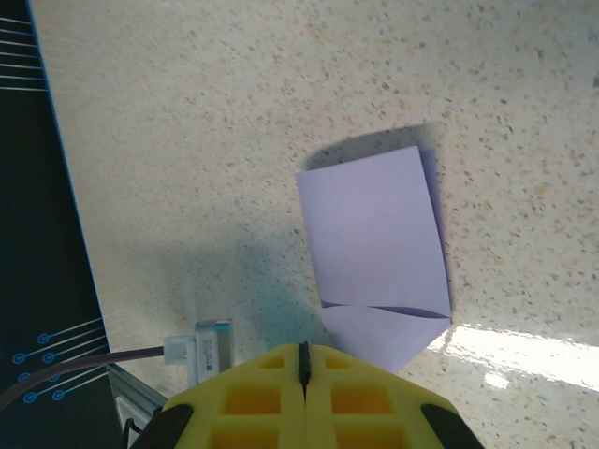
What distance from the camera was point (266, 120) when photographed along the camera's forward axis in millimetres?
282

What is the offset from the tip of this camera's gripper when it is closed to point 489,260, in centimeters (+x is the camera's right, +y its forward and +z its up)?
(9.9, 10.0, 1.8)

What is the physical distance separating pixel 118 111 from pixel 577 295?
1.603ft

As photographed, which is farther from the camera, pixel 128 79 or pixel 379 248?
pixel 128 79

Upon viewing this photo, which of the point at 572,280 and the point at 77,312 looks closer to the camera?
the point at 572,280

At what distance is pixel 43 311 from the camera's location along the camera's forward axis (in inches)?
25.05

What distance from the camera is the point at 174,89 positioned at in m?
0.359

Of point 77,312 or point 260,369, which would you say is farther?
point 77,312

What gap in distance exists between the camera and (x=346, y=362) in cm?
7.8

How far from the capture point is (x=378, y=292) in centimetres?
24.5

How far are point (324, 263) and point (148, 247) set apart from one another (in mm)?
293

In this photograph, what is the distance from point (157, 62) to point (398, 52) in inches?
10.63

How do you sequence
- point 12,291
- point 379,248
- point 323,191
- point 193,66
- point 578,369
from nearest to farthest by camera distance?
point 578,369
point 379,248
point 323,191
point 193,66
point 12,291

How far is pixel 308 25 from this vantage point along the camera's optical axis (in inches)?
9.42

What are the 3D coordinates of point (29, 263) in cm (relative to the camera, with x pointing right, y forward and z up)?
(-46.5, 62.0, -6.0)

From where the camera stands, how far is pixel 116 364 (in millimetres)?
670

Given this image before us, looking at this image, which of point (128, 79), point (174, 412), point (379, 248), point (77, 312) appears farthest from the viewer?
point (77, 312)

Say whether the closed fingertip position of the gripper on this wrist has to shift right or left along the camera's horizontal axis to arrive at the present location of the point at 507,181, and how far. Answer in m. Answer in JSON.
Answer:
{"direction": "right", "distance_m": 0.101}

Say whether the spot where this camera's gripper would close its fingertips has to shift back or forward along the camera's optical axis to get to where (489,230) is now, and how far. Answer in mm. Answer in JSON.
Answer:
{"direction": "forward", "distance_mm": 97}

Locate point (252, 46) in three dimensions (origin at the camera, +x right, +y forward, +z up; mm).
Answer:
(-37, 276, 138)

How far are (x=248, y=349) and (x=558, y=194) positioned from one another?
0.295 metres

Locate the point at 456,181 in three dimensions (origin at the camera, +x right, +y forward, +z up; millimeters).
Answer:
(84, 196, 25)

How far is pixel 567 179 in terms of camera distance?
0.163 m

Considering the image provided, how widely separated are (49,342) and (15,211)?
23.6 centimetres

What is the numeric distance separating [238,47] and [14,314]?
61.1 centimetres

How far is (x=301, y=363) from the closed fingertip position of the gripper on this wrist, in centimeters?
1.6

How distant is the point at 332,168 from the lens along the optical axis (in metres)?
0.250
